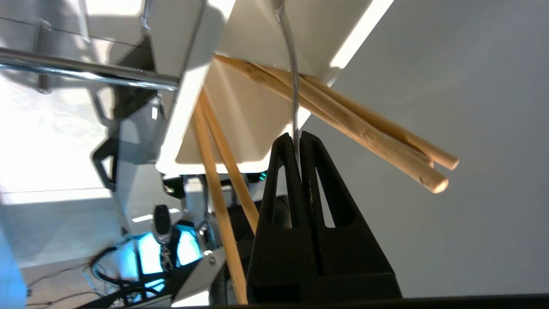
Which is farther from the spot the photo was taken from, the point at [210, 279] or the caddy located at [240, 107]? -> I'd go with the point at [210, 279].
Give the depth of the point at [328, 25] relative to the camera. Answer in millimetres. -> It's roughly 140mm from the lens.
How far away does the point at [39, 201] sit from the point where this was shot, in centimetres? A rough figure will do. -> Depth: 98cm.
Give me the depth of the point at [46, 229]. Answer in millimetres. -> It's about 1115mm away.
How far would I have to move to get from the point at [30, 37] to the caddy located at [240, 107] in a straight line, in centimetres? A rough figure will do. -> My estimate is 67cm.
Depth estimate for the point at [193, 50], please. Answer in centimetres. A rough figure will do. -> The point at [193, 50] sits about 12cm away.
